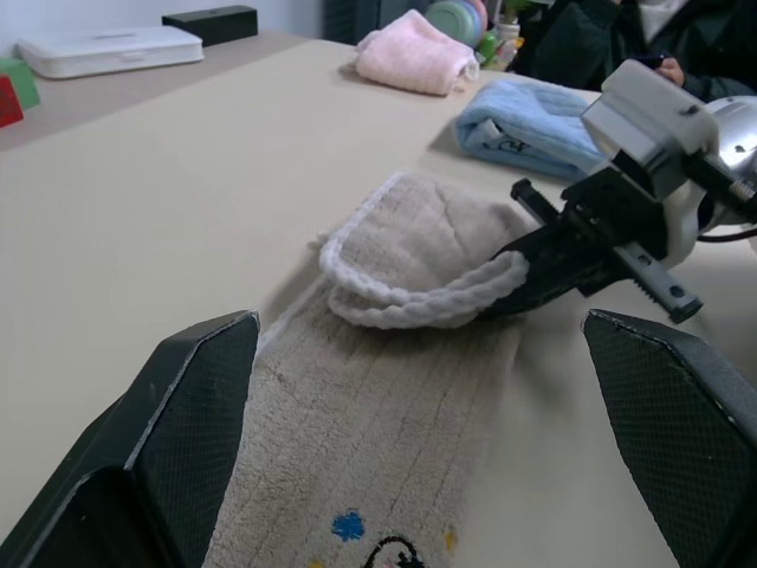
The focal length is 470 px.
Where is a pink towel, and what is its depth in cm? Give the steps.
Pixel: (408, 56)
Endpoints: (367, 38), (477, 69)
Span in pixels = sqrt((477 - 367)**2 + (69 - 38)**2) = 114 px
Physical span ~ 15.6 cm
Depth = focal length * physical span / span in pixels = 470 * 15.6 / 114 = 64.3 cm
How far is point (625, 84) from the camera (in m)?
0.19
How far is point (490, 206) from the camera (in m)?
0.30
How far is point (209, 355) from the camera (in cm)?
7.7
